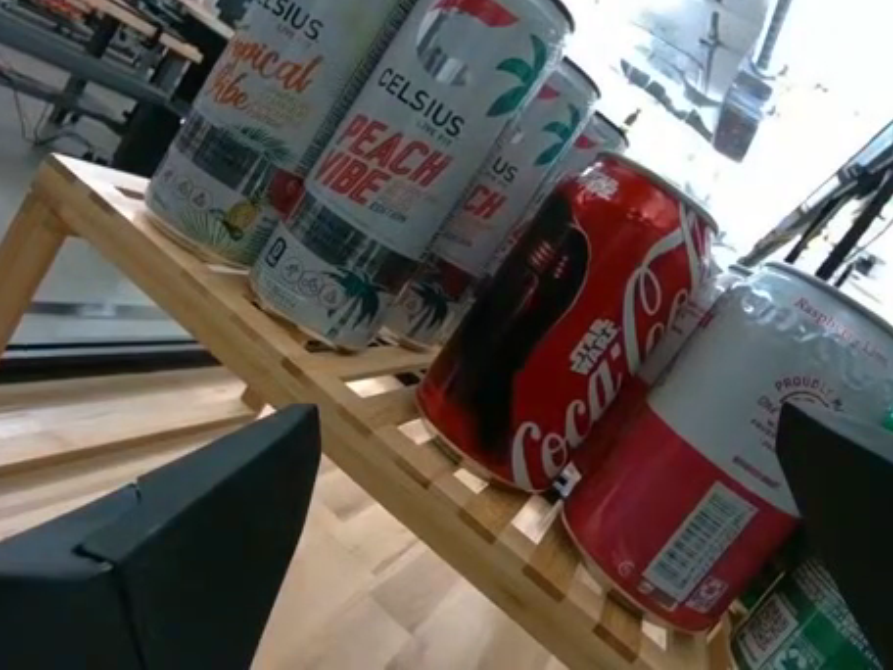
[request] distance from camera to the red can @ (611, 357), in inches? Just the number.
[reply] 8.8
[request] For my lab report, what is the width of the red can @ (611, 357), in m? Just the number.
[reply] 0.062
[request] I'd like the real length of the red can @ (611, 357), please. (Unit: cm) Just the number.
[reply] 11.9
